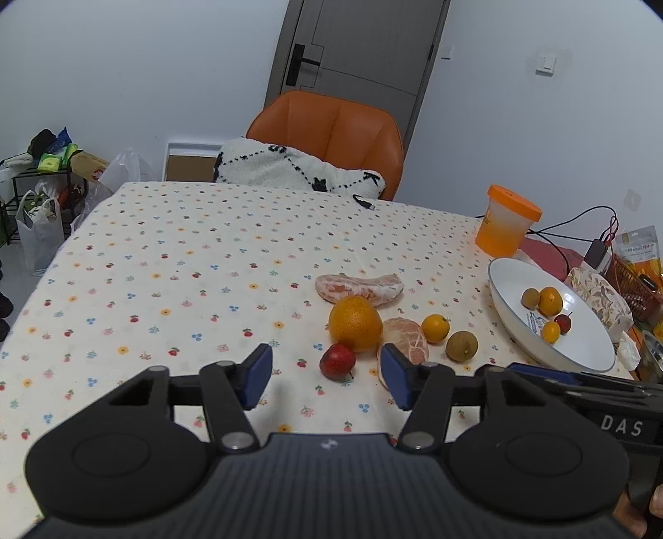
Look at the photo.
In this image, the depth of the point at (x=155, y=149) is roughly 1348 mm.
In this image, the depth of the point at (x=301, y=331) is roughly 232 mm.
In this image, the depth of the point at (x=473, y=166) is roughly 1237 mm.
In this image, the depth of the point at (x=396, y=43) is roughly 1319 mm.
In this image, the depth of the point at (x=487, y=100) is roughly 1096 mm.
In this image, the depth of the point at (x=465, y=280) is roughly 364 mm.
